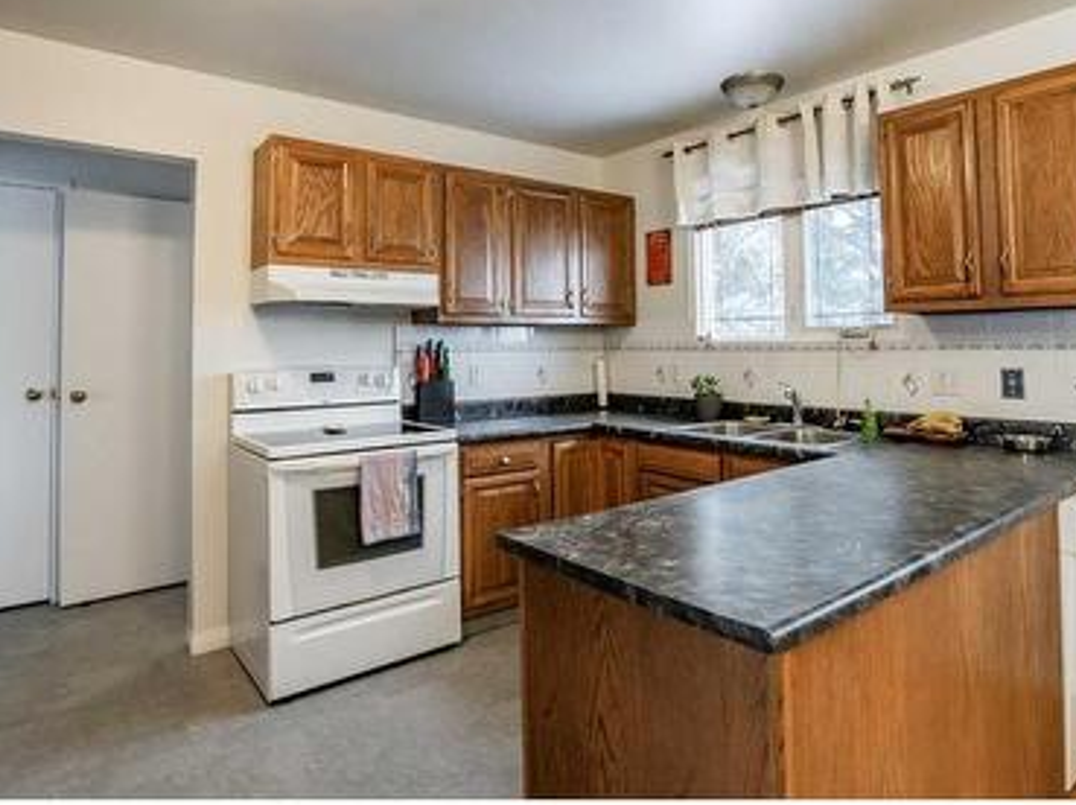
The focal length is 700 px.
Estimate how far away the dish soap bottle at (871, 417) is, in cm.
266.4
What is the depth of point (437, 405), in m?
3.23
